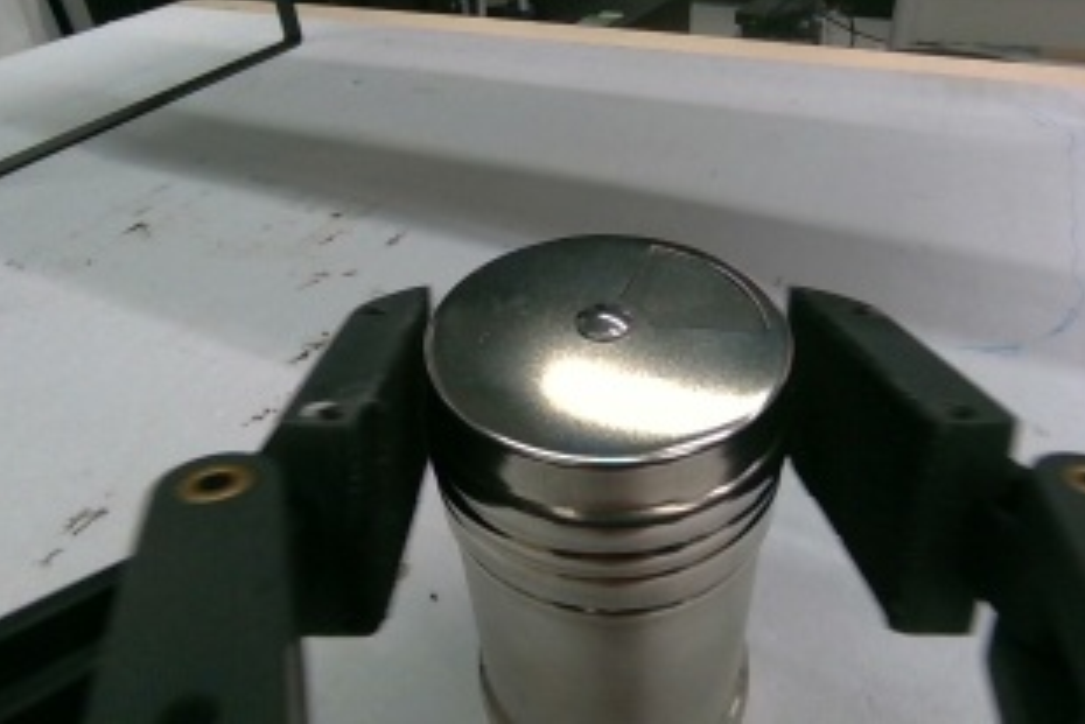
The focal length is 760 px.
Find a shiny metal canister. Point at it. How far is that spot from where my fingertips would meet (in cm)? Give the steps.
Where the fingertips would meet: pixel (598, 346), depth ~ 11.2 cm
Shiny metal canister: pixel (607, 348), depth ~ 8.2 cm
Forward = object depth - fingertip depth = 8.2 - 11.2 = -3.0 cm
Right of the fingertips ~ -0.1 cm
Down from the fingertips ~ -0.2 cm
Distance = sqrt(forward**2 + right**2 + down**2) = sqrt((-3.0)**2 + (-0.1)**2 + (-0.2)**2) = 3.0 cm
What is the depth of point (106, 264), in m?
0.263
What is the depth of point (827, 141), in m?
0.298
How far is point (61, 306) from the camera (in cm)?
24.3
